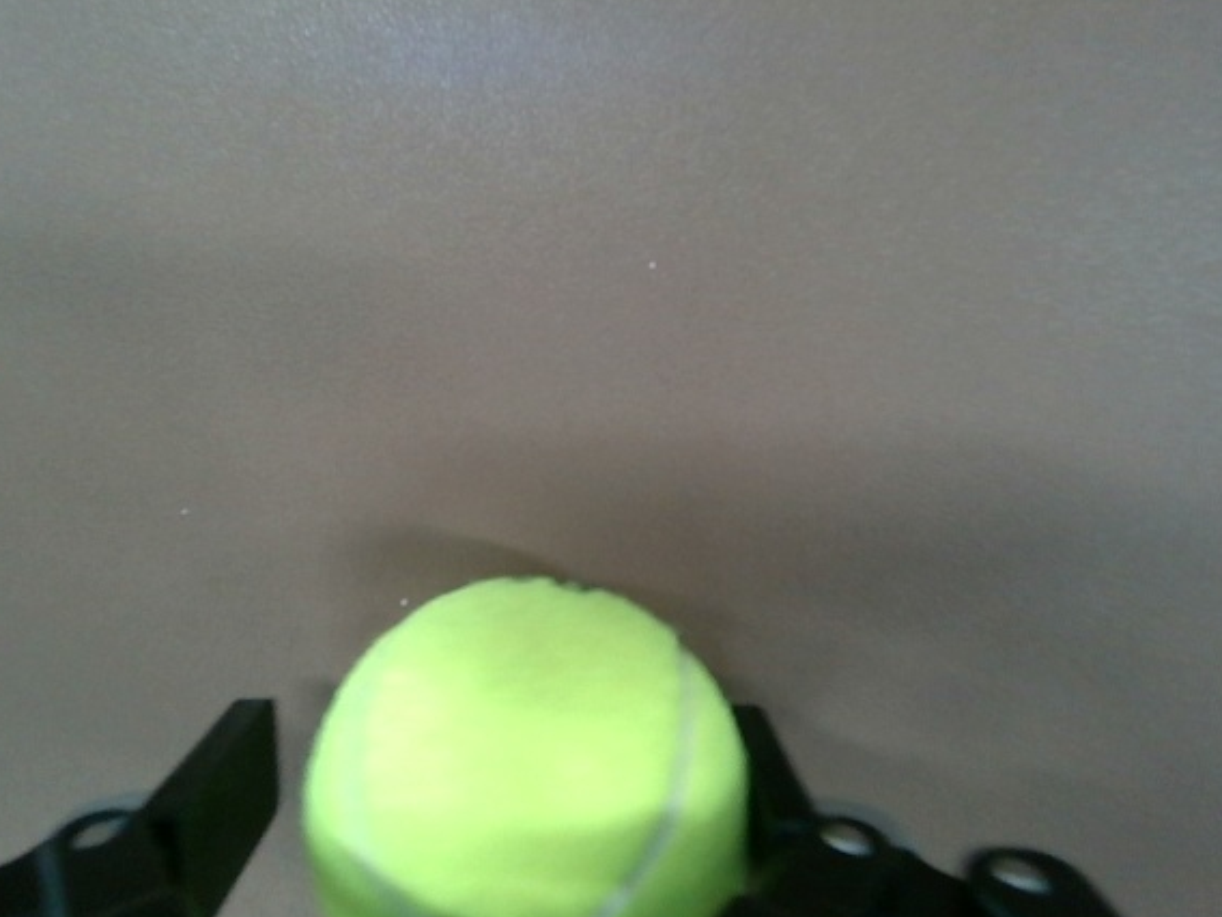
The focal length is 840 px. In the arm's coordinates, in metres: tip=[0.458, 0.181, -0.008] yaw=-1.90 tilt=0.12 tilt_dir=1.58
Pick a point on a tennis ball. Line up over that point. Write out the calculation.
Tennis ball: at (530, 765)
Spot straight below the gripper: (505, 730)
Offset right in the image ≈ 0.012 m
Offset up in the image ≈ 0.020 m, ignoring height (the point only appears below the landing spot because of the viewpoint)
Image right, in the arm's axes = (cos(yaw), sin(yaw)) = (cos(-1.90), sin(-1.90)) = (-0.323, -0.946)
Image up, in the arm's axes = (-sin(yaw), cos(yaw)) = (0.946, -0.323)
Move = offset right × image right + offset up × image up = 0.012 × (-0.323, -0.946) + 0.020 × (0.946, -0.323) = (0.015, -0.018) m
Target = tip + move = (0.458, 0.181) + (0.015, -0.018) = (0.473, 0.163) m
Length of the move = √(0.015² + (-0.018)²) = 0.023 m
Lined up to begin with (within 0.02 m)? 0.023 ≥ 0.02, so no
